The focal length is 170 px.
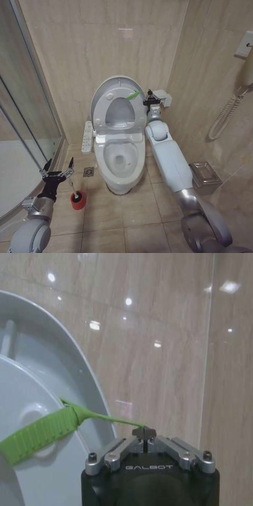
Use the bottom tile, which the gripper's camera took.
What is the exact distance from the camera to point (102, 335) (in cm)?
68.6

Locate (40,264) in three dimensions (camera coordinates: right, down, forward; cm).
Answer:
(-34.1, -34.3, 70.5)

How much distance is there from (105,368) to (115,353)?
59 millimetres

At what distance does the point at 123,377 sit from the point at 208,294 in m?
0.476

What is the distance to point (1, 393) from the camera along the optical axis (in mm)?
185

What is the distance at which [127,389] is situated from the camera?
674 mm

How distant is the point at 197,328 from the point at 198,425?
0.310 metres

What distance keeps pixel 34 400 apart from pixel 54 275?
0.644 metres

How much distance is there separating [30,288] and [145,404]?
0.569 m

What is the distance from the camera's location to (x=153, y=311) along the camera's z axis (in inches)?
28.02

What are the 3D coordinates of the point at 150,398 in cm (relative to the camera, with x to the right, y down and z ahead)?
(9.9, 5.8, 67.7)

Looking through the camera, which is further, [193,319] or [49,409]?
[193,319]

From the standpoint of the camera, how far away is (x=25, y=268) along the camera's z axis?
0.700m

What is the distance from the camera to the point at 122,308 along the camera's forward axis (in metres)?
0.702

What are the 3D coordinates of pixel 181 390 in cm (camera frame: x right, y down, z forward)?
(22.8, 3.7, 68.8)

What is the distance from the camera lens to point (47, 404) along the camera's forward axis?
7.25 inches

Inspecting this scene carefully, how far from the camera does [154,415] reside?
0.671 metres

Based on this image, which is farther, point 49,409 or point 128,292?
point 128,292

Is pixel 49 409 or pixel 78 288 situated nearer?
pixel 49 409

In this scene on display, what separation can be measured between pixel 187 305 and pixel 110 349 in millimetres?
368

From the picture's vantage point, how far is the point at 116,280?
713 mm
